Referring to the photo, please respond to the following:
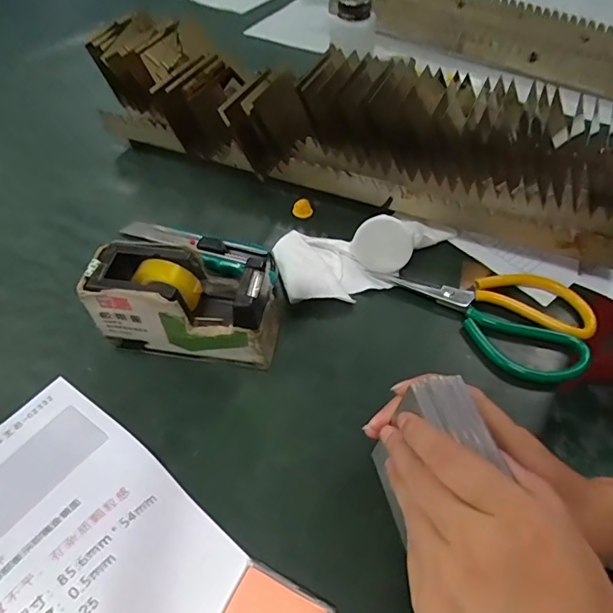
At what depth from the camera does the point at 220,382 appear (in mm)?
384

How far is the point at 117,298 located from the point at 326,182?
9.67 inches

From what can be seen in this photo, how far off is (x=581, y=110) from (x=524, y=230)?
0.280 m

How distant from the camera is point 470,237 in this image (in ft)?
1.568

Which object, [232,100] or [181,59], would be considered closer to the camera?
[232,100]

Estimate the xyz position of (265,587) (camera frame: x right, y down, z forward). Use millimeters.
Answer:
(-24, 164, 283)

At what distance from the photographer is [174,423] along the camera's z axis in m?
0.359

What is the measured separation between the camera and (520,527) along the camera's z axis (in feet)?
0.650

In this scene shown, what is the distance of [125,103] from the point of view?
22.37 inches

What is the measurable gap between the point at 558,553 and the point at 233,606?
0.588ft

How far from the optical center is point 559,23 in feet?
2.066

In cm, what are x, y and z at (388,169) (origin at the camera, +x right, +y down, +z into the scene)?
(8.2, -13.7, 48.5)

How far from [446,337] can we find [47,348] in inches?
13.19

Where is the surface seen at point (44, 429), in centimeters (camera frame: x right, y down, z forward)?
(-19.4, 9.1, 35.6)

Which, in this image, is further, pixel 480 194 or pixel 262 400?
pixel 480 194

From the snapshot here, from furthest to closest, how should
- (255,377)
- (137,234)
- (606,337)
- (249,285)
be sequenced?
(606,337)
(137,234)
(255,377)
(249,285)

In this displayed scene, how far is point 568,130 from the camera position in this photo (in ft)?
2.011

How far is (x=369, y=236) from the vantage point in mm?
440

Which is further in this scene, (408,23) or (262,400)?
(408,23)

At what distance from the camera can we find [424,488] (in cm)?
23.0

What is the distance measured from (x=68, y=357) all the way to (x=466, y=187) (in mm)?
386

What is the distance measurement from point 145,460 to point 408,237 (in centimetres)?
28.7

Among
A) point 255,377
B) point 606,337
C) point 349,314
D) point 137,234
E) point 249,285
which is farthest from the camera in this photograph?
point 606,337
